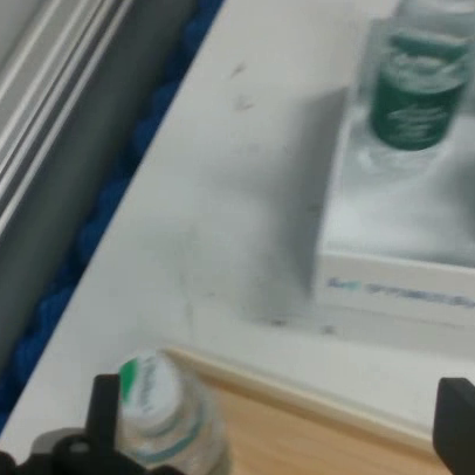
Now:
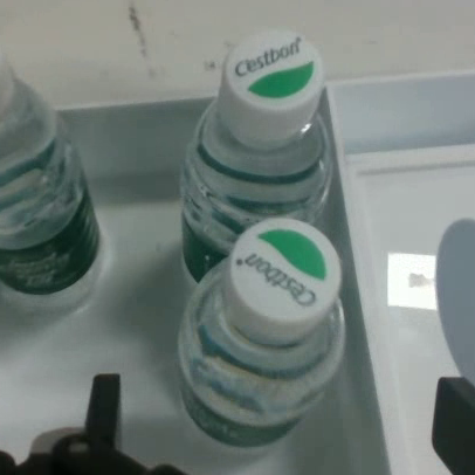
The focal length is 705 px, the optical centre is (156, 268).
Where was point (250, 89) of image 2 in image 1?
out of view
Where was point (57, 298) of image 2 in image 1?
[408, 161]
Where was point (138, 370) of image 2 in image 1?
[455, 225]
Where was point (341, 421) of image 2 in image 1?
out of view
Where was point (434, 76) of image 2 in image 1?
out of view
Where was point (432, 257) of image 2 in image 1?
out of view
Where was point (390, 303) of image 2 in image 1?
out of view
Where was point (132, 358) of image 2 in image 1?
[452, 217]
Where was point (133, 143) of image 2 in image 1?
out of view
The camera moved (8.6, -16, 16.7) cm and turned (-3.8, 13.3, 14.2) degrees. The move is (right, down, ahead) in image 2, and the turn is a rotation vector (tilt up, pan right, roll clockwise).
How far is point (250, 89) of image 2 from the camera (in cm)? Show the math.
In image 1: out of view, so can't triangulate
Depth by eye ≈ 22.4 cm
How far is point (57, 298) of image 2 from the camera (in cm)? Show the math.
In image 1: (408, 161)
Lens distortion: small
Without the rotation = (408, 161) rotated by (3.8, -13.3, -14.2) degrees = (201, 82)
Shift in y = 82 - 298 = -216 px
Pixels from centre = 82 - 268 = -186 px
Depth = (focal length * move down - pixels from centre * move ahead) / shift = (705 * (-16) - (-186) * 16.7) / (-216) = (-11280 - (-3106.2)) / (-216) = -8173.8 / (-216) = 37.8 cm
